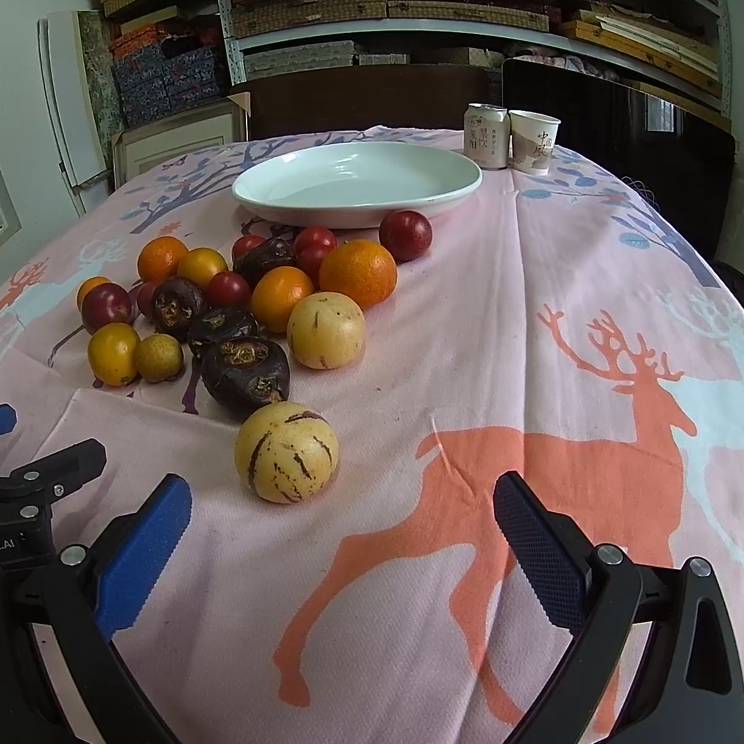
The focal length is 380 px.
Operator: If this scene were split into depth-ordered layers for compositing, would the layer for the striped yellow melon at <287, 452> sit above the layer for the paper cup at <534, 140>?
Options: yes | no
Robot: yes
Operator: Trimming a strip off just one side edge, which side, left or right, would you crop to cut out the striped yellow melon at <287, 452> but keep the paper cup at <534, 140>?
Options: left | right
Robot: left
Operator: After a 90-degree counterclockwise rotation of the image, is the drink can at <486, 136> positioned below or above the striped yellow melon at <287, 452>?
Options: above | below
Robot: above
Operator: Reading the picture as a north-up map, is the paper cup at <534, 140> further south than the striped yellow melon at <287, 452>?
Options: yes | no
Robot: no
